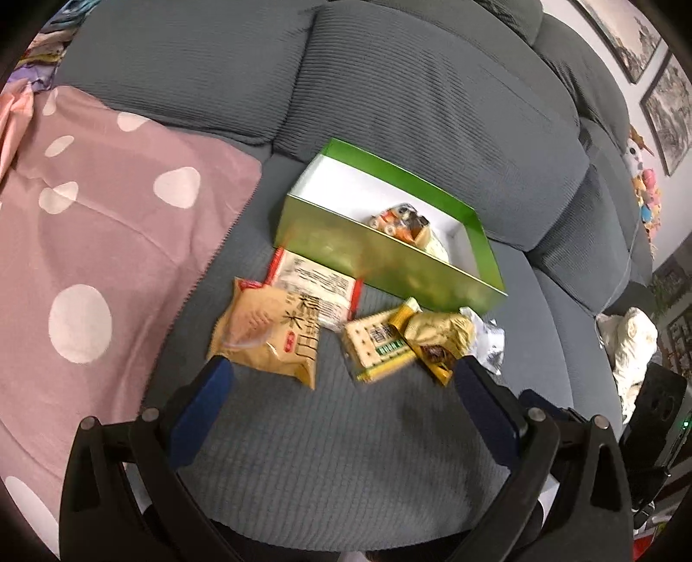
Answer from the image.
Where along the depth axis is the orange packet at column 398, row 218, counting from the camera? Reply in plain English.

Its depth is about 0.312 m.

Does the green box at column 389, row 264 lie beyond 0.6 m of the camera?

nope

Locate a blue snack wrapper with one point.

I don't see the blue snack wrapper anywhere in the frame.

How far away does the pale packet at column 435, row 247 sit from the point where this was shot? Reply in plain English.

Around 0.314 m.

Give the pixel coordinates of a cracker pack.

column 376, row 346

